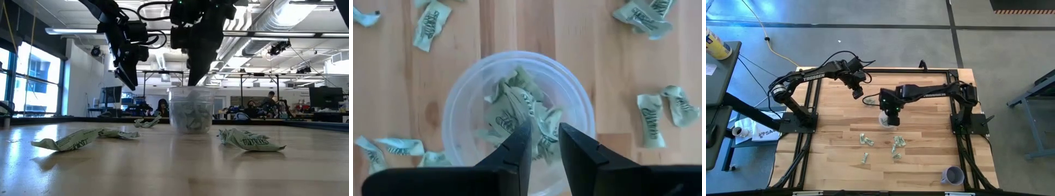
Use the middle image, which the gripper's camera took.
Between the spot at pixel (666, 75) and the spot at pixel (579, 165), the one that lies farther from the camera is the spot at pixel (666, 75).
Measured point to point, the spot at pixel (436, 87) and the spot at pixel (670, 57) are 274 millimeters apart.
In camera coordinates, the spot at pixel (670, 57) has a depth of 193 millimeters.
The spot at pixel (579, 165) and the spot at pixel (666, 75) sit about 185 millimeters from each other.
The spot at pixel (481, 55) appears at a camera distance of 211 millimeters.
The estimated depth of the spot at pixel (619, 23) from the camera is 197 millimeters.
